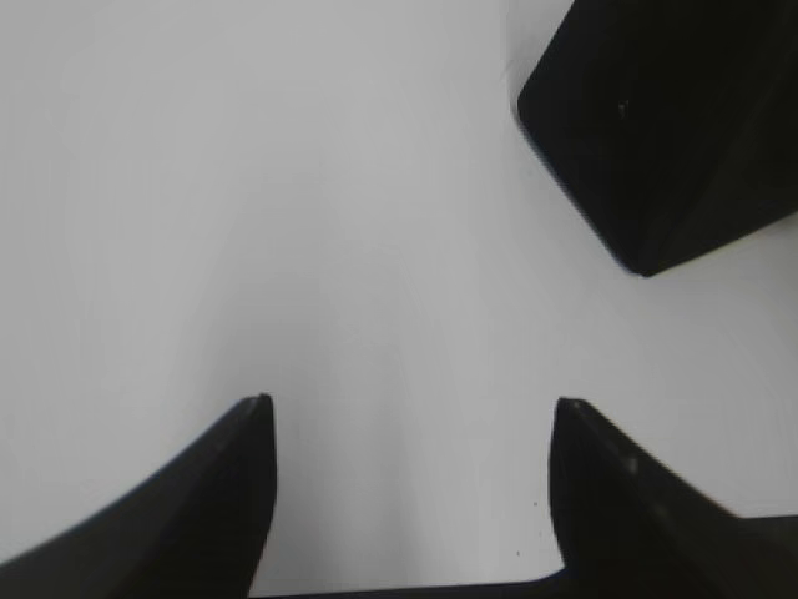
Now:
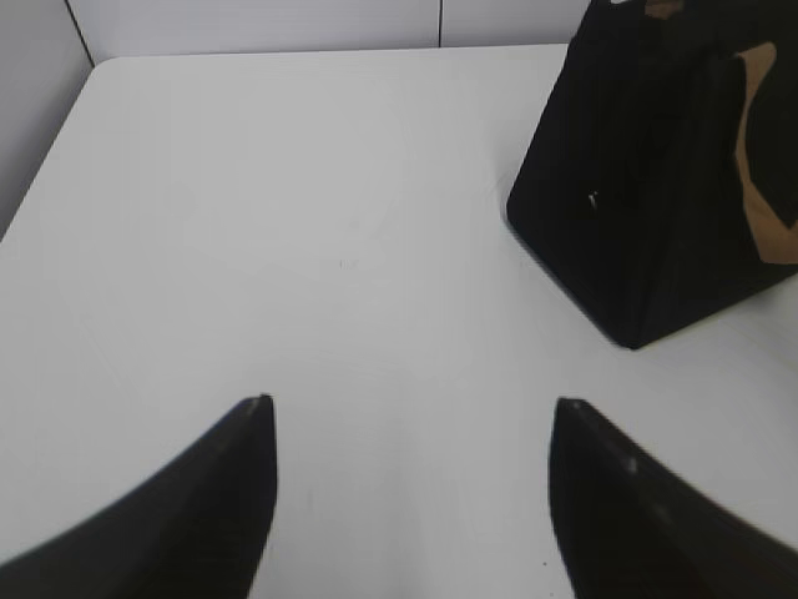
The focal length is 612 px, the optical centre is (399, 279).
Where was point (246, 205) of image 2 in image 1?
[213, 88]
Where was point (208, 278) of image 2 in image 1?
[176, 185]
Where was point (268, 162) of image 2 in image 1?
[236, 30]
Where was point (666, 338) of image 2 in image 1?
[684, 264]
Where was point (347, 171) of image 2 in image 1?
[330, 44]
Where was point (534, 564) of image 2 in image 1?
[530, 512]
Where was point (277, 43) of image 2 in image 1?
out of view
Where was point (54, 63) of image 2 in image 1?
out of view
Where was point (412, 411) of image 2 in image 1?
[407, 347]
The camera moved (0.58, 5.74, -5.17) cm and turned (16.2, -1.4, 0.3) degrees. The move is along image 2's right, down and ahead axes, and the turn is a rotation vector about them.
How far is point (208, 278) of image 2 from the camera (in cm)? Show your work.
In image 1: (176, 185)
Lens distortion: small
Corrected for the turn = (176, 185) rotated by (-16.2, 1.4, -0.3) degrees = (193, 360)
Parallax in y = 360 - 278 = 82 px
Pixels from centre = 360 - 279 = 81 px
Depth = (focal length * move down - pixels from centre * move ahead) / parallax = (612 * 5.74 - 81 * (-5.17)) / 82 = (3512.88 - (-418.77)) / 82 = 3931.65 / 82 = 47.9 cm
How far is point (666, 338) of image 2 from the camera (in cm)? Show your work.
In image 1: (684, 264)
Lens distortion: small
Corrected for the turn = (684, 264) rotated by (-16.2, 1.4, -0.3) degrees = (713, 440)
Parallax in y = 440 - 338 = 102 px
Pixels from centre = 440 - 279 = 161 px
Depth = (focal length * move down - pixels from centre * move ahead) / parallax = (612 * 5.74 - 161 * (-5.17)) / 102 = (3512.88 - (-832.37)) / 102 = 4345.25 / 102 = 42.6 cm
